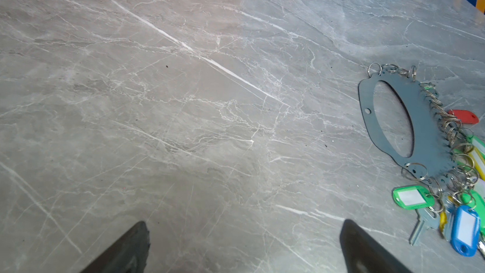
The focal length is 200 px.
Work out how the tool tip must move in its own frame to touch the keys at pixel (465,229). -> right: 23.2 centimeters / down: 10.1 centimeters / forward: 7.1 centimeters
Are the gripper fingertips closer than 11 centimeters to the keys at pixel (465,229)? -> nope
